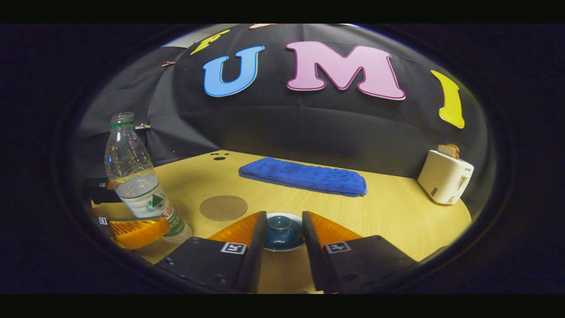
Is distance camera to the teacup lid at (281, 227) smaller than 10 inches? yes
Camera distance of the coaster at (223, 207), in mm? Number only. 240
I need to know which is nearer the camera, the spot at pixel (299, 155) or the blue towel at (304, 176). blue towel at (304, 176)
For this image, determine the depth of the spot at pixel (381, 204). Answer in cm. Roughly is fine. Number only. 25
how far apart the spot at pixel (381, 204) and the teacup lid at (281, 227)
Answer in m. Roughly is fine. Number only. 0.28
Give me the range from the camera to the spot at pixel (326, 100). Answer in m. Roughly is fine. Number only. 0.35
